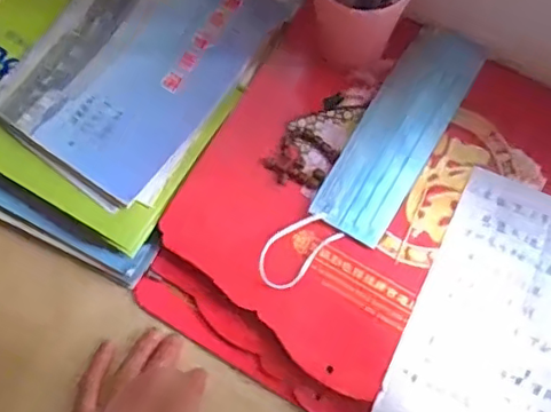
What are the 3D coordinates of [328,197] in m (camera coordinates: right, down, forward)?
(0.039, -0.006, 0.507)

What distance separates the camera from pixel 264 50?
54.0 cm

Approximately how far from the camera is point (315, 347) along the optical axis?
487mm

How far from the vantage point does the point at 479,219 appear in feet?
1.65

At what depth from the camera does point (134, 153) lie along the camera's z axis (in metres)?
0.51

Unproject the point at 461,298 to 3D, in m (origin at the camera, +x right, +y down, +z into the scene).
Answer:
(0.133, 0.066, 0.492)

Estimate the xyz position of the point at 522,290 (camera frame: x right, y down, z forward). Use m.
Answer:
(0.177, 0.060, 0.495)

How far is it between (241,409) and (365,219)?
0.561 ft

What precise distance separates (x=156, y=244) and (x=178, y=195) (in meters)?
0.04

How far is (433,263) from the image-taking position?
49.8 cm

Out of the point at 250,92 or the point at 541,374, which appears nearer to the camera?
the point at 541,374

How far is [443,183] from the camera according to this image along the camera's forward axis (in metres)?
0.52

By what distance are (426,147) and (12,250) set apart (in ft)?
1.12

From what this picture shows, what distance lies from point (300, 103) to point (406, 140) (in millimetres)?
88

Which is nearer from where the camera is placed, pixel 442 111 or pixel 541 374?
pixel 541 374

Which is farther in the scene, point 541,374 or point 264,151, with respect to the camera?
point 264,151

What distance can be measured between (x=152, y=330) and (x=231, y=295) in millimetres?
71

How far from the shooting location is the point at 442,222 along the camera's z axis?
0.51 meters

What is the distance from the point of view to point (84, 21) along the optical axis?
1.767 ft

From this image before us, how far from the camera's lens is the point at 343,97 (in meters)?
0.54

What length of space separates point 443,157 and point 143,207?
0.756ft
